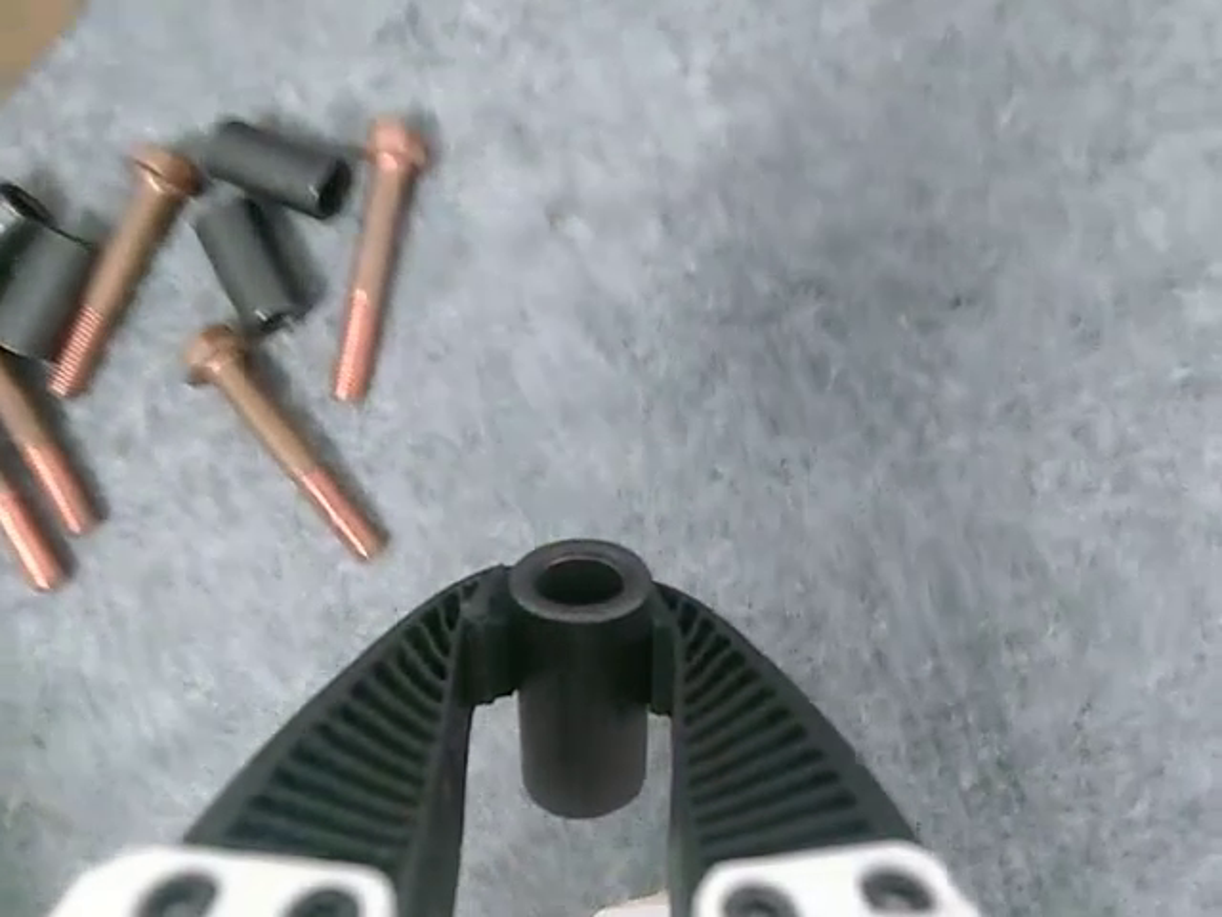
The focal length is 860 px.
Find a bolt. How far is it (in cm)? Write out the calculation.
Pixel: (167, 180)
Edge pixels: (56, 392), (175, 152)
Apparent size = √((175 - 56)² + (392 - 152)²) = 268 px
Real size ≈ 7.4 cm
Distance = focal length × real size / apparent size = 860 × 7.4 / 268 = 23.7 cm
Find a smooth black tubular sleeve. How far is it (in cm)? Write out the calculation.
Pixel: (294, 172)
Edge pixels: (267, 196), (287, 139)
Apparent size = √((287 - 267)² + (196 - 139)²) = 60 px
Real size ≈ 1.6 cm
Distance = focal length × real size / apparent size = 860 × 1.6 / 60 = 22.9 cm
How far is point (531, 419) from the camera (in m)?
0.24
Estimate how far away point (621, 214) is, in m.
0.24
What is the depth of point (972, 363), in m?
0.23
